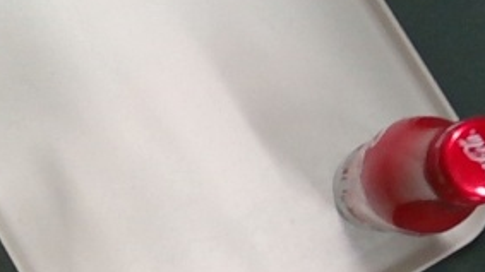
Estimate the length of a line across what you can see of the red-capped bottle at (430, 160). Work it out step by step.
Real size ≈ 4.9 cm
Edge pixels: (430, 117), (430, 233)
Apparent size = 233 − 117 = 116 px
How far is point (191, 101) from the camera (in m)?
0.409
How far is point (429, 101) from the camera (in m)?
0.401
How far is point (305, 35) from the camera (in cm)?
40.6
